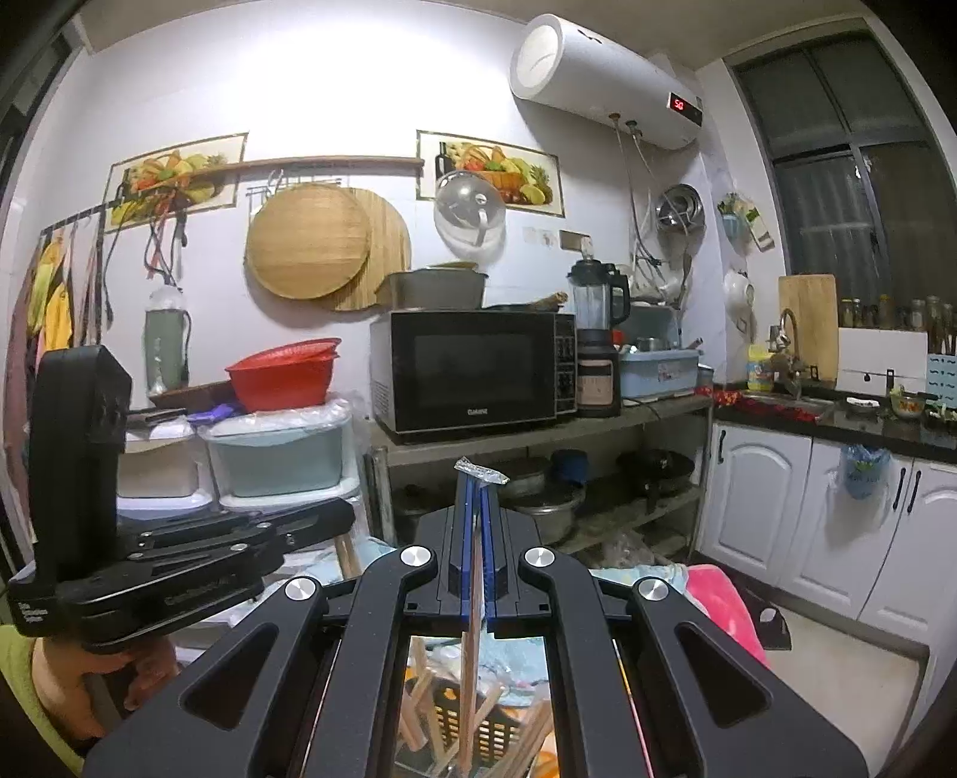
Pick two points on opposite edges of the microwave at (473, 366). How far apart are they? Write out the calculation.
Real size ~ 25.8 cm
Endpoints: (473, 310), (473, 427)
Size in the image = 427 - 310 = 117 px
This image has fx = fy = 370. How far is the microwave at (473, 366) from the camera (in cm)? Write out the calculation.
Distance from the camera = focal length * real size / size in the image = 370 * 25.8 / 117 = 81.6 cm
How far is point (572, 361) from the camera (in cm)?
91.6
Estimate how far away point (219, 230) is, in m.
0.845
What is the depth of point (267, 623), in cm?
5.4
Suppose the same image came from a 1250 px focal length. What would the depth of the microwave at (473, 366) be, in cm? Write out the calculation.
Distance from the camera = focal length * real size / size in the image = 1250 * 25.8 / 117 = 275.6 cm
